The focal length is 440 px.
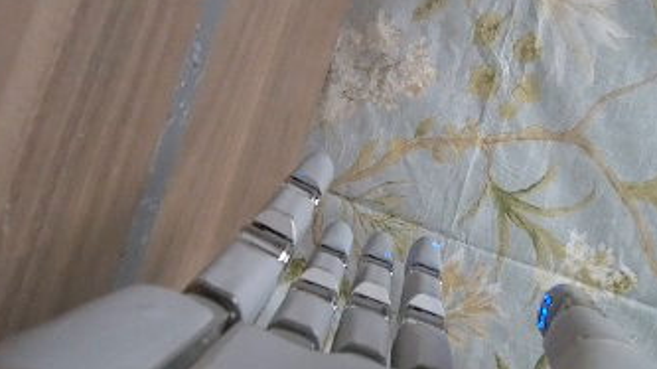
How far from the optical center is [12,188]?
14.4cm

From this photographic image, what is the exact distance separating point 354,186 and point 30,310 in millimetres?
332

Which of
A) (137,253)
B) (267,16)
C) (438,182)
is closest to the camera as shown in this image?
(137,253)

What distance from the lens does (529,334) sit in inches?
16.60

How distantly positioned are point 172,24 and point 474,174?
1.067 feet

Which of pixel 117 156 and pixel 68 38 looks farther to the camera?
pixel 117 156

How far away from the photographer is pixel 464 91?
0.45 metres

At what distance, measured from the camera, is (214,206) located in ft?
0.96

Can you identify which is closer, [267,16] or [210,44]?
[210,44]

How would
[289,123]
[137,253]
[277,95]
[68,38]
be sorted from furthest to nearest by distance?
[289,123] > [277,95] > [137,253] > [68,38]

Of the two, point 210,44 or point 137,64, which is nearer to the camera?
point 137,64

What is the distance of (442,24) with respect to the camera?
0.47 meters

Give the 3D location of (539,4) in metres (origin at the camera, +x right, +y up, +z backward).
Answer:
(0.216, 0.167, -0.445)

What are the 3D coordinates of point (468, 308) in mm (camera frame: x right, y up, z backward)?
(148, -121, -433)

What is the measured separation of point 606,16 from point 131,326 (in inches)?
19.83

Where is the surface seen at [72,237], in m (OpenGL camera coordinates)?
(-0.090, -0.019, -0.172)

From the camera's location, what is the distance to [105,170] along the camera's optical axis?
18.1 centimetres

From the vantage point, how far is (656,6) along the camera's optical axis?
0.42 metres

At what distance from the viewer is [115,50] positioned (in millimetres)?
173

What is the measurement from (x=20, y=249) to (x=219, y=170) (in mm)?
140

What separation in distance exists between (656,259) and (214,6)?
0.45 m

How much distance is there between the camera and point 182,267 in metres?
0.27

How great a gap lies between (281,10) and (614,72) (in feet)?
1.09
